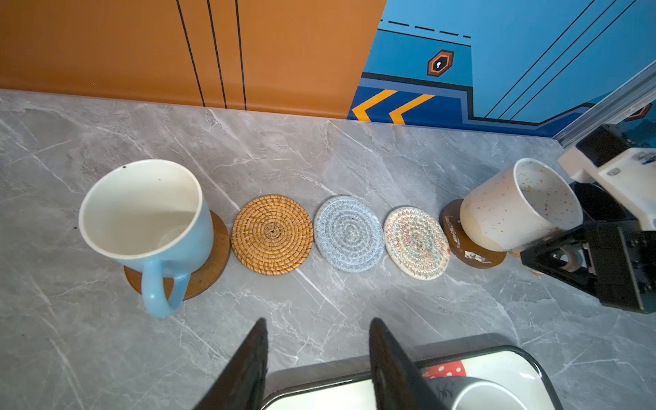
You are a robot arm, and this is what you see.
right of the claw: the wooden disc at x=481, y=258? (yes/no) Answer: Yes.
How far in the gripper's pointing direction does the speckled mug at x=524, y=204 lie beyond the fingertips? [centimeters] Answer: Around 16.5cm.
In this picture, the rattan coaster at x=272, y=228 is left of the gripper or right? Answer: Left.
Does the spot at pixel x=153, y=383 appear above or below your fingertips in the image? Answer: Below.
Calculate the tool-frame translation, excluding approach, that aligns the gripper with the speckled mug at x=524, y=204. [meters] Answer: Right by 0.233m, then down by 0.031m.
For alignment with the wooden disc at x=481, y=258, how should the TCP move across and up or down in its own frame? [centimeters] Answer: Right by 24.7cm, then down by 13.9cm.
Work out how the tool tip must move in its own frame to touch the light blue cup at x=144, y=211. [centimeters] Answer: Left by 17.2cm, then down by 2.4cm, then forward by 14.2cm.
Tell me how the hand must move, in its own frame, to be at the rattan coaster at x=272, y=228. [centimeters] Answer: Left by 6.1cm, then down by 8.1cm, then forward by 20.0cm.
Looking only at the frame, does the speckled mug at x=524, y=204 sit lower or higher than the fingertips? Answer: Higher.
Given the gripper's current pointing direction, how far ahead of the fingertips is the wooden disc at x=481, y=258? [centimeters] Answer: Around 20.7cm.
